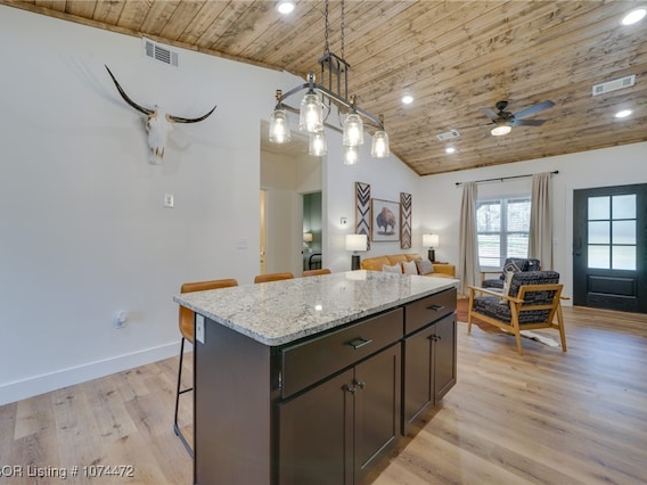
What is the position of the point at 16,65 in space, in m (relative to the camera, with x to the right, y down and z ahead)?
(-2.33, -1.34, 2.23)

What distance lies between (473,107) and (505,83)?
583mm

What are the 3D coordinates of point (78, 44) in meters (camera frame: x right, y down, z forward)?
(-2.07, -1.67, 2.48)

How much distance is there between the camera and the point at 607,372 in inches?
107

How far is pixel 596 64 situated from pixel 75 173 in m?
5.38

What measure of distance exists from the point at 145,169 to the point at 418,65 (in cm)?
333

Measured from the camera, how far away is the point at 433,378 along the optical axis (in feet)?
6.41

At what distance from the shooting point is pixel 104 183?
2.61 m

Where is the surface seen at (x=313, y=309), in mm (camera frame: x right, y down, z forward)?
(-45, 304, 1351)

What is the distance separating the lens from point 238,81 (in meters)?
3.50

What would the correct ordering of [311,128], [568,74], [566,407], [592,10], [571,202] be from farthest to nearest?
[571,202], [568,74], [592,10], [566,407], [311,128]

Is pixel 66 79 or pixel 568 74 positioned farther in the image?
pixel 568 74

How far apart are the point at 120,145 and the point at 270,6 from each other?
1838mm

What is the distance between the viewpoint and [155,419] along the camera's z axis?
6.57 feet

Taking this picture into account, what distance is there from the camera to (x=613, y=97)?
3.84 metres

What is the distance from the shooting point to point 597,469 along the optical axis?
159 cm

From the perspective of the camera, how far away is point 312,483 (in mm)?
1143

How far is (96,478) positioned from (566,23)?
5.03m

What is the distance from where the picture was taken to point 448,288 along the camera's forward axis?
2103 millimetres

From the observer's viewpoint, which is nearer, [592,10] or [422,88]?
[592,10]

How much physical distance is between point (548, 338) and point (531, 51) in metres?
3.29

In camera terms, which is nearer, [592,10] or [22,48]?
[22,48]

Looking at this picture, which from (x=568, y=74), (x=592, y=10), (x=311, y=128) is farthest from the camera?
(x=568, y=74)
